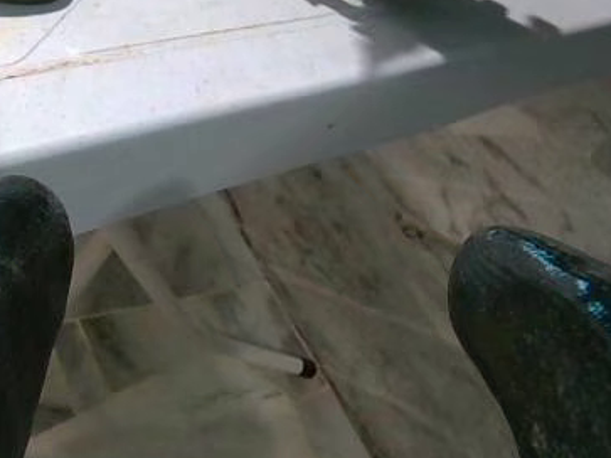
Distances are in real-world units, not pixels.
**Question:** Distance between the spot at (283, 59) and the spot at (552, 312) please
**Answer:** Around 157 mm, point to point.

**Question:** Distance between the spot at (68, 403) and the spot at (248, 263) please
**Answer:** Around 344 mm, point to point.

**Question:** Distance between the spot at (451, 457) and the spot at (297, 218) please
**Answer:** Around 431 mm, point to point.

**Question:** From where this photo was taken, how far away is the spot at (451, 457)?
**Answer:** 991 mm.

